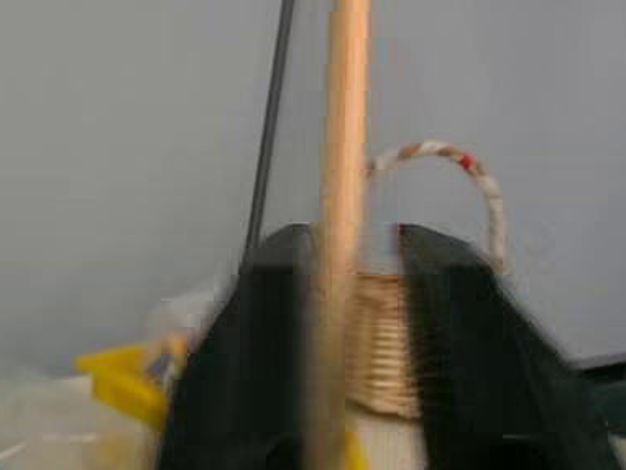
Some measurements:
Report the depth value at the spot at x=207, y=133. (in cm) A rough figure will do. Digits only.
85
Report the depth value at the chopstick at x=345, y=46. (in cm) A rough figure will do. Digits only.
10
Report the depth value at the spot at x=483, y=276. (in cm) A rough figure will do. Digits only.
8
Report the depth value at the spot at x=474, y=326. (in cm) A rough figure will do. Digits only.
8
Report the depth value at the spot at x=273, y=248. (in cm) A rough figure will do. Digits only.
9
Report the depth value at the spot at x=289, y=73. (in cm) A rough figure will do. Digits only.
89
